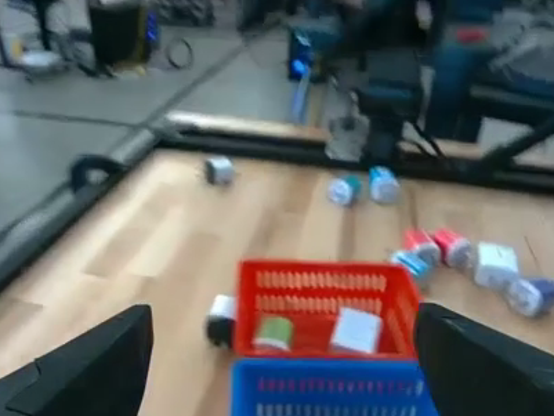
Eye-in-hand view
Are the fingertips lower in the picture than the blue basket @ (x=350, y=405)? No.
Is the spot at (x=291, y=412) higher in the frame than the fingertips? No.
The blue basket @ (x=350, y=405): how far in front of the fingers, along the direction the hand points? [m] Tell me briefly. 0.169 m in the pointing direction.
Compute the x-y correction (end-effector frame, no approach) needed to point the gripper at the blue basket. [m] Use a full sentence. The move is 0.065 m to the right and 0.166 m down.
